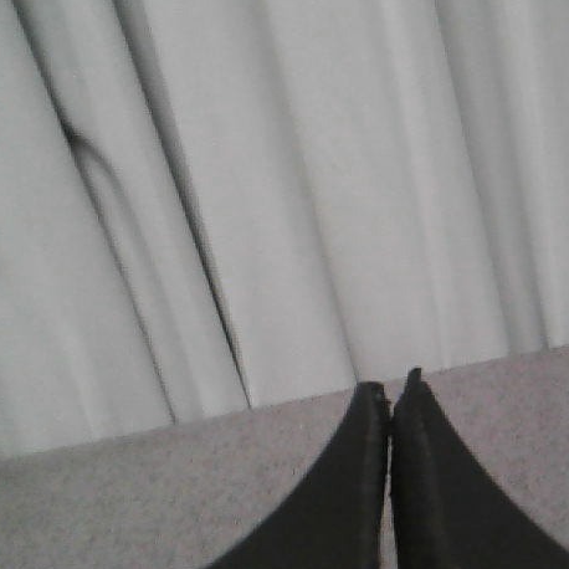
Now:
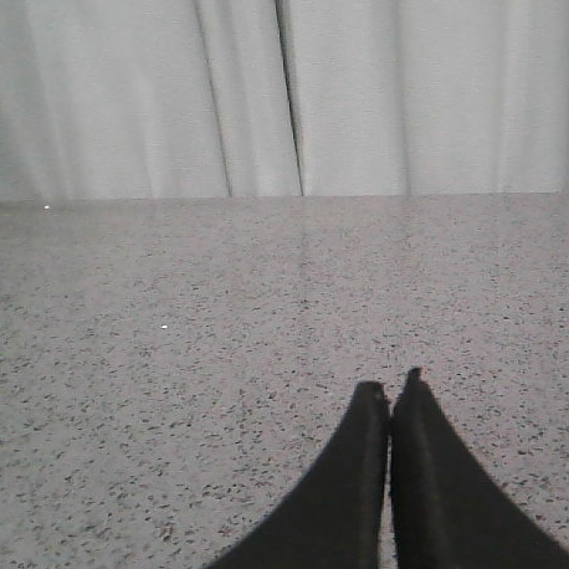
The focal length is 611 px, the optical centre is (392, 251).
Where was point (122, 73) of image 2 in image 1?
[46, 326]
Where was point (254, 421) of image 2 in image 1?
out of view
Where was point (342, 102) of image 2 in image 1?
[275, 312]
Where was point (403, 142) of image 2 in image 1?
[343, 334]
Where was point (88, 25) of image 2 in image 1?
[5, 286]
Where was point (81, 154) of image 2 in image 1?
[13, 410]
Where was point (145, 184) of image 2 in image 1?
[84, 428]
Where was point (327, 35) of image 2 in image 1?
[250, 255]
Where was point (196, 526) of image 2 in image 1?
out of view
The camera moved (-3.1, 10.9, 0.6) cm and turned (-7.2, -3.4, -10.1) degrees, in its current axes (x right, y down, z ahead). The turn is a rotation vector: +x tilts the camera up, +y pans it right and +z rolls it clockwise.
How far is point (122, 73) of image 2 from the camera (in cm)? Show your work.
Match in image 1: (46, 326)
Lens distortion: small
With the camera's turn undone = (46, 326) rotated by (7.2, 3.4, 10.1) degrees = (92, 192)
Parallax in y = 192 - 73 = 119 px
Pixels from centre = 192 - 251 = -59 px
Depth = (focal length * move down - pixels from centre * move ahead) / parallax = (611 * 10.9 - (-59) * 0.6) / 119 = (6659.9 - (-35.4)) / 119 = 6695.3 / 119 = 56.3 cm
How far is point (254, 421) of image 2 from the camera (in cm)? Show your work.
Match in image 1: out of view, so can't triangulate
Depth ~ 27.4 cm
